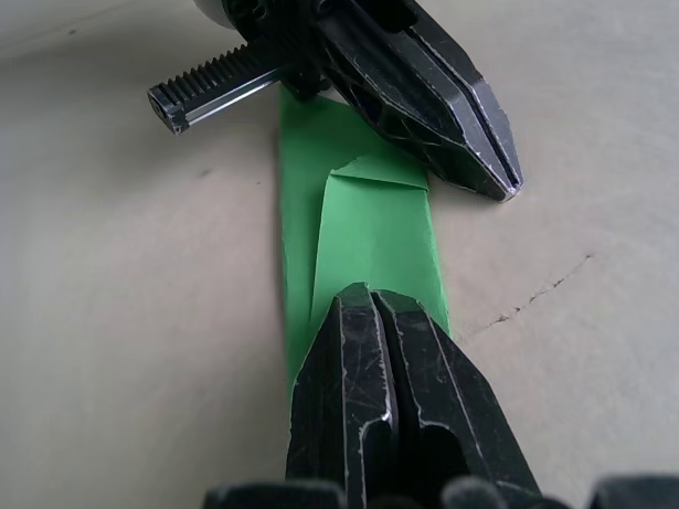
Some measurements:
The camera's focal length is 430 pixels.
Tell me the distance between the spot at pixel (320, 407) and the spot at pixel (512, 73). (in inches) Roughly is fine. 5 in
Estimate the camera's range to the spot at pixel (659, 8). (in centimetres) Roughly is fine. 14 cm
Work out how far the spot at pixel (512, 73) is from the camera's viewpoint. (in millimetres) 138 mm
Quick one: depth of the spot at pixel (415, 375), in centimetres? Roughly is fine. 7 cm
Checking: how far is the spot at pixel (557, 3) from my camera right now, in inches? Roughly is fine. 6 in
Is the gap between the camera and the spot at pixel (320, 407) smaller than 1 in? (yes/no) no
